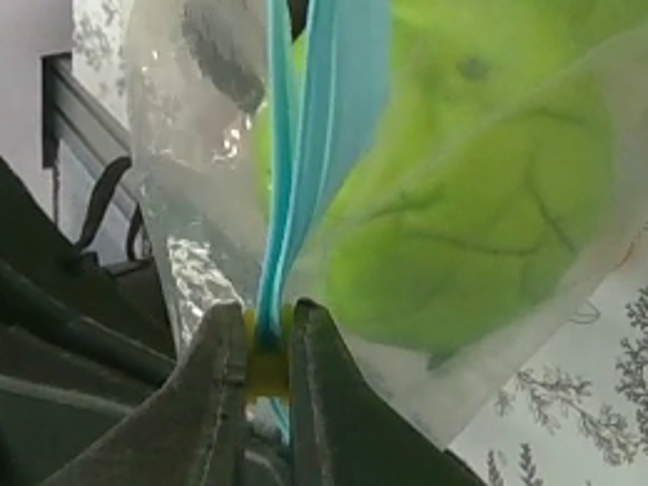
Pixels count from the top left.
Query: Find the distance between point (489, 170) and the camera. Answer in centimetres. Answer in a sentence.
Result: The camera is separated from point (489, 170) by 17.7 centimetres.
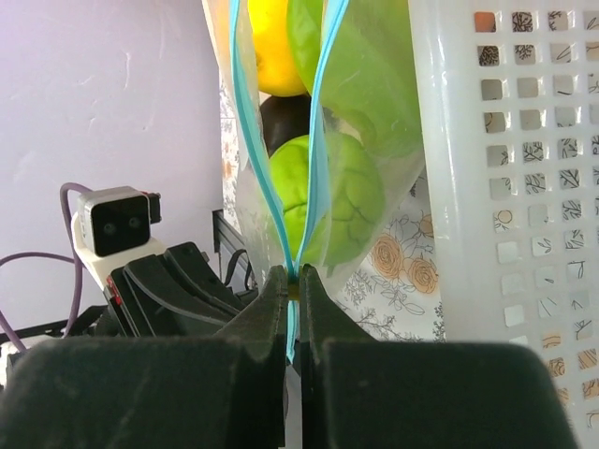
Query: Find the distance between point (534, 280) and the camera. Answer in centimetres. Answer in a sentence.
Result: The camera is separated from point (534, 280) by 12.0 centimetres.
